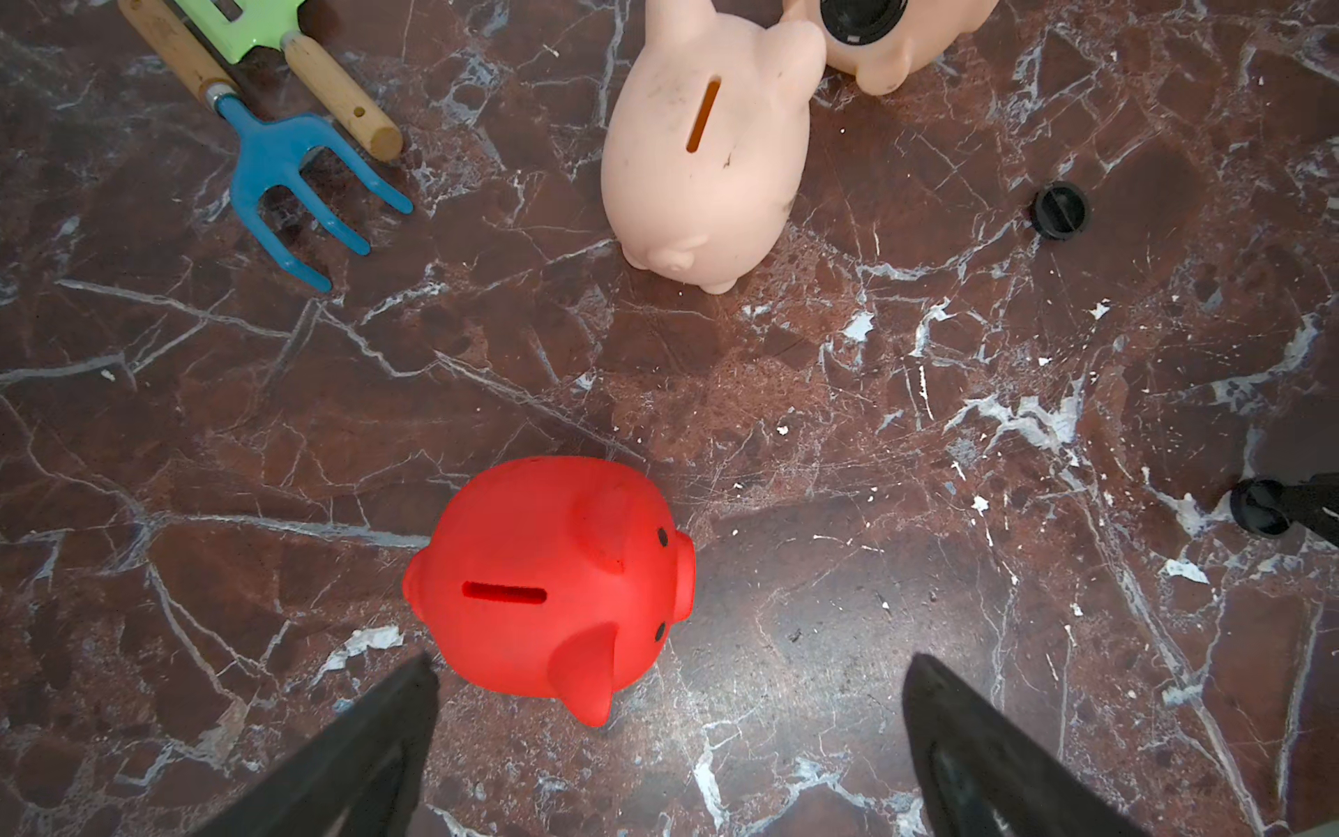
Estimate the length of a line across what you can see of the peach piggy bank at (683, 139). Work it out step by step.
True span: about 9.1 cm
Endpoints: (609, 123), (803, 167)
Span in pixels = sqrt((803 - 609)^2 + (167 - 123)^2) = 199 px
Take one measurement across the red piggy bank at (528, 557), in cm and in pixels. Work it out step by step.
True span: about 10.4 cm
Endpoints: (452, 499), (657, 655)
Span in pixels = sqrt((657 - 452)^2 + (655 - 499)^2) = 258 px
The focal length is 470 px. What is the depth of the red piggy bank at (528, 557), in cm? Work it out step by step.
Distance = focal length * true span / span in pixels = 470 * 10.4 / 258 = 18.9 cm
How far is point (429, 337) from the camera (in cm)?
28.4
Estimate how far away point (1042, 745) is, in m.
0.275
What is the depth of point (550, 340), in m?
0.287
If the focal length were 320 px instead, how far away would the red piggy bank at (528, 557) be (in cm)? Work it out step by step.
Distance = focal length * true span / span in pixels = 320 * 10.4 / 258 = 12.9 cm
